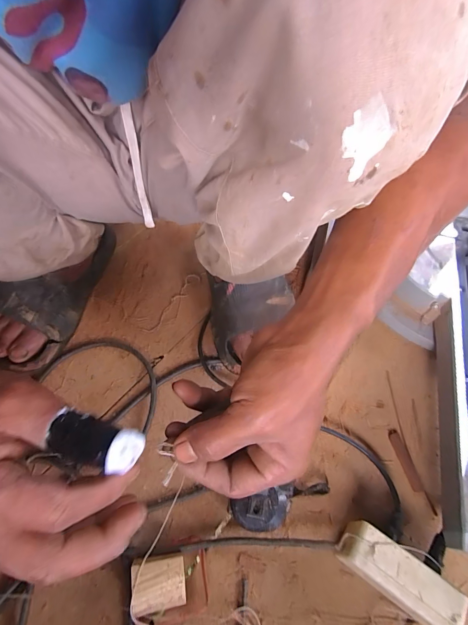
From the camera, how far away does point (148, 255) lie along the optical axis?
0.557 metres

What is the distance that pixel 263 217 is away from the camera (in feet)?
0.625

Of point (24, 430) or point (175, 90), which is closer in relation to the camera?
point (175, 90)

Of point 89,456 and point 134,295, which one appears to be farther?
point 134,295

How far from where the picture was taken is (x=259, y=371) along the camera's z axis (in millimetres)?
207

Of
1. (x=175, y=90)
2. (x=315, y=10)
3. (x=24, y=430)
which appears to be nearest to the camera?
(x=315, y=10)

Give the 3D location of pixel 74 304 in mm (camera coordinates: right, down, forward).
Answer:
(-226, -11, 471)

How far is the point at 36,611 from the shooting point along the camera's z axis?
321mm

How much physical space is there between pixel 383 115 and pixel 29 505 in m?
0.229

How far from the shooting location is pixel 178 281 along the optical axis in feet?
1.739

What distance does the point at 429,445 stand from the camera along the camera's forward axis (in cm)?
41.8

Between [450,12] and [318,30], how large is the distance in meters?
0.042

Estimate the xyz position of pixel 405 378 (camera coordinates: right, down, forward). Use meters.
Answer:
(0.240, 0.092, 0.464)

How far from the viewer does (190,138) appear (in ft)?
0.494

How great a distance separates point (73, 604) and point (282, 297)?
40.3 centimetres

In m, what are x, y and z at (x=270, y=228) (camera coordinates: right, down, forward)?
(0.022, -0.050, 0.200)

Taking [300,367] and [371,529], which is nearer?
[300,367]

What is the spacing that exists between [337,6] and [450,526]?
41.8 centimetres

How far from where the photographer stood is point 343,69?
0.360ft

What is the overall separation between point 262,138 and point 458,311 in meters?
0.400

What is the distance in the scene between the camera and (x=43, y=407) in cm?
17.9

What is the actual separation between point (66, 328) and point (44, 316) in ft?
0.108

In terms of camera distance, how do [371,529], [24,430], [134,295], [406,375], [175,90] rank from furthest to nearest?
[134,295]
[406,375]
[371,529]
[24,430]
[175,90]
